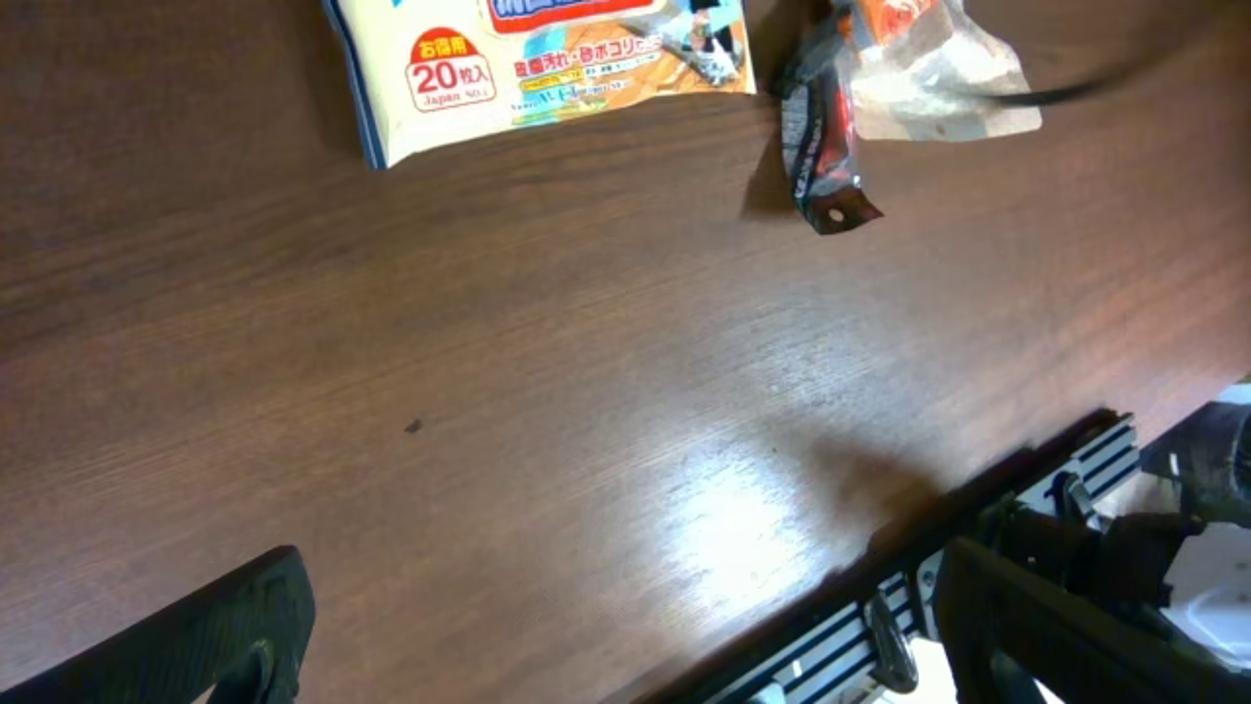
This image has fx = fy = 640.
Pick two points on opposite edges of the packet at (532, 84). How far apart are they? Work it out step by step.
True size ≈ 21.2 cm
Edges: (352, 84), (753, 84)
Size in the image = 753 − 352 = 401 px
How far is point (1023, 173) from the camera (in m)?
0.51
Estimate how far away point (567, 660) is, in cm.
37.4
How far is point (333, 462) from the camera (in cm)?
31.0
